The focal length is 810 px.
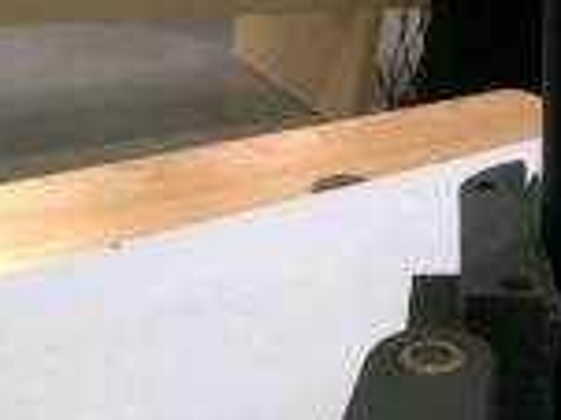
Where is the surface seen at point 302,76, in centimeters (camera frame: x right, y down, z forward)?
(6.6, -34.6, 214.3)

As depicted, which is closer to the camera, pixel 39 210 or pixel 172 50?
pixel 39 210

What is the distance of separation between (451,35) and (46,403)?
4.331ft

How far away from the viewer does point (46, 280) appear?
352 mm

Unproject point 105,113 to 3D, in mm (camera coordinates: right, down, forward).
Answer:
(-388, -224, 2030)

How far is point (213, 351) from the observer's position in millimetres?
321

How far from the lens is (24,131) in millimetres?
1917

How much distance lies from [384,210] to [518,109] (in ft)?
0.78

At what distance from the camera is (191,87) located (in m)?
2.20

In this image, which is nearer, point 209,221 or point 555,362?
point 555,362

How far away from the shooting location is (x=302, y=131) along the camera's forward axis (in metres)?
0.54

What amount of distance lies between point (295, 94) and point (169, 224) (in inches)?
70.36

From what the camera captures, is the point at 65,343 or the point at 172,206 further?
the point at 172,206

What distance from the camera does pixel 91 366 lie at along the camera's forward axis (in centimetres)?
31.0

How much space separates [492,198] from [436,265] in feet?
0.95

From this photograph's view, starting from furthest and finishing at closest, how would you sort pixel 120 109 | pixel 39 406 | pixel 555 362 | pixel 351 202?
pixel 120 109, pixel 351 202, pixel 39 406, pixel 555 362

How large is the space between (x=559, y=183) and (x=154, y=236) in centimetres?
31.5

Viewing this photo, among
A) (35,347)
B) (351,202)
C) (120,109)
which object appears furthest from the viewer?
(120,109)

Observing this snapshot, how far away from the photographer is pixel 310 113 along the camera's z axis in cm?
213.4

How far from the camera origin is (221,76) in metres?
2.28

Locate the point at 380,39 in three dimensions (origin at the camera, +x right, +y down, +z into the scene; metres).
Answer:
(0.236, -0.399, 1.888)

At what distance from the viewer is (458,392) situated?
0.07 m

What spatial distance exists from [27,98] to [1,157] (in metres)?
0.28
